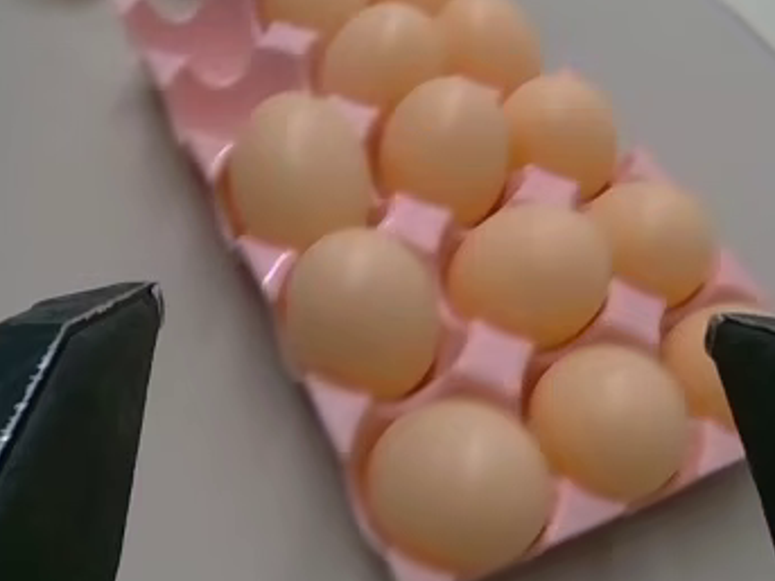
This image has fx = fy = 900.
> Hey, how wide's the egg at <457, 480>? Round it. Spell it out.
Four centimetres
